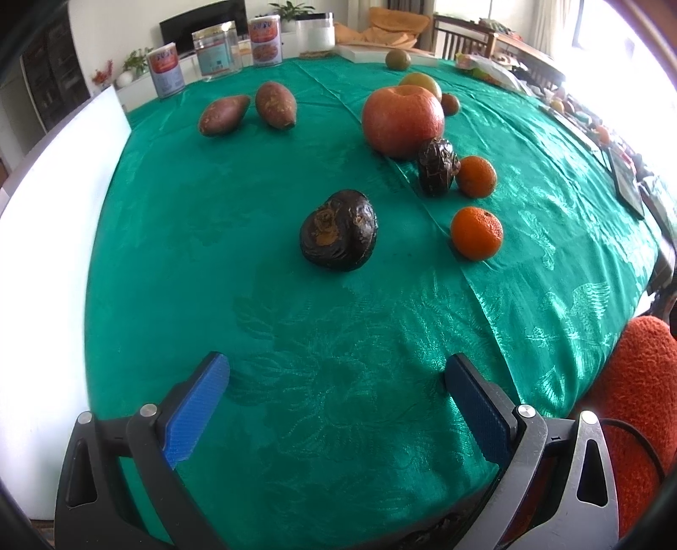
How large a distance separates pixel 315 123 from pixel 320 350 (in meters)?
0.220

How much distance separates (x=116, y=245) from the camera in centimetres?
15.4

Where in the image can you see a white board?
(51,237)

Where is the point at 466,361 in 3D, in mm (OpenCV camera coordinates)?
(54, 34, 95)

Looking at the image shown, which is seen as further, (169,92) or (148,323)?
(169,92)

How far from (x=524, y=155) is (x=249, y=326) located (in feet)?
1.060

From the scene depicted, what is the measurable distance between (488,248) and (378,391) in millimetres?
96

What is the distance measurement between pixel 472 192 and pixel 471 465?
0.561 ft

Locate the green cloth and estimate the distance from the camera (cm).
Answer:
[339,402], 10.5 cm

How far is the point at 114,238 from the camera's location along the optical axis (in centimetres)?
15.8

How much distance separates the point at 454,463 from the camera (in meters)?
0.087

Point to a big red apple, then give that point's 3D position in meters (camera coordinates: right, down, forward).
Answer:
[403,121], at (0.048, -0.112, 0.155)

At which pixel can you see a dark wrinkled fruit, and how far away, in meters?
(339, 236), 0.122 meters

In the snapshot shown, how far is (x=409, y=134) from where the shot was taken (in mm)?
160

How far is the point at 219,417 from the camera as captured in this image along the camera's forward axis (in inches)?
3.95

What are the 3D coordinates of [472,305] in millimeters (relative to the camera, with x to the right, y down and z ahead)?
(74, 13, 127)

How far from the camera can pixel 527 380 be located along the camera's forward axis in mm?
104

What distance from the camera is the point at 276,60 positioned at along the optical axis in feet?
1.263

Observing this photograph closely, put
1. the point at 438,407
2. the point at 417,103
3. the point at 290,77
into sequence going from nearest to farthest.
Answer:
1. the point at 438,407
2. the point at 417,103
3. the point at 290,77

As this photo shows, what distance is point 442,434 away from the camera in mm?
95

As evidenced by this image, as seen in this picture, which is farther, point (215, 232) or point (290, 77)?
point (290, 77)
